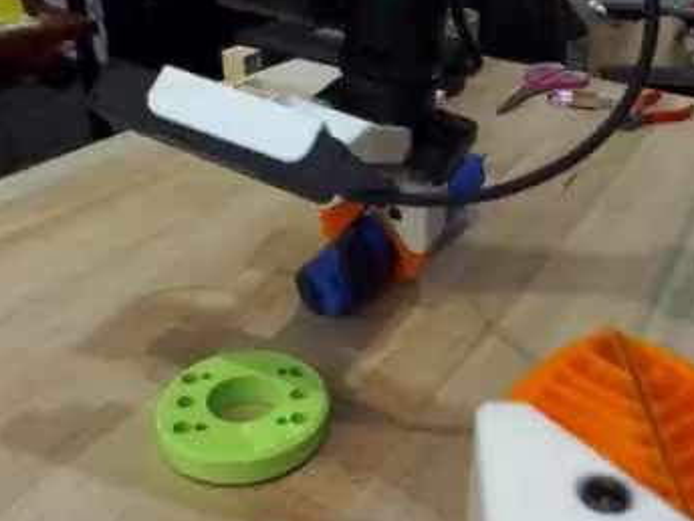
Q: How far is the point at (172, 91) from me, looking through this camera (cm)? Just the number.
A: 34.1
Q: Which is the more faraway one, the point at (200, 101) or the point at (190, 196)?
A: point at (190, 196)
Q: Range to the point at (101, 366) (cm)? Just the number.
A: 45.2
